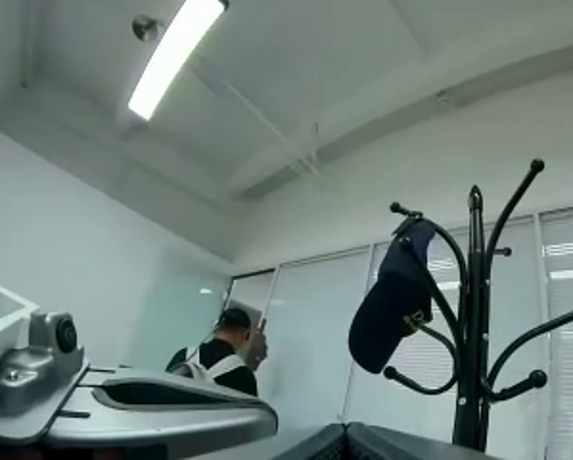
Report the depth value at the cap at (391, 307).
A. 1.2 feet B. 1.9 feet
A
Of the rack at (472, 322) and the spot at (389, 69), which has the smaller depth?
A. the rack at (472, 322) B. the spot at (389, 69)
A
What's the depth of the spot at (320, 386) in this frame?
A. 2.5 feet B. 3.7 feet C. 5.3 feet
C
